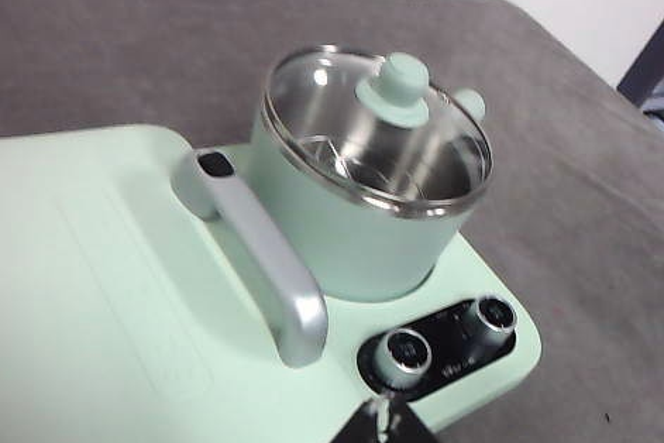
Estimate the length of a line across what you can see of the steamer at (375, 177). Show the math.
True size ~ 14.1 cm
Endpoints: (259, 111), (460, 226)
Size in pixels = sqrt((460 - 259)**2 + (226 - 111)**2) = 232 px
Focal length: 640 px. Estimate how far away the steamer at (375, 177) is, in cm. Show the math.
Distance = focal length * true size / size in pixels = 640 * 14.1 / 232 = 38.9 cm
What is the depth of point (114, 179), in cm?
37.6
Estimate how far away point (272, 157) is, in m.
0.38
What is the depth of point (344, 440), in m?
0.10
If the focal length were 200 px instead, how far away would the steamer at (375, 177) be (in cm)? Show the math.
Distance = focal length * true size / size in pixels = 200 * 14.1 / 232 = 12.2 cm
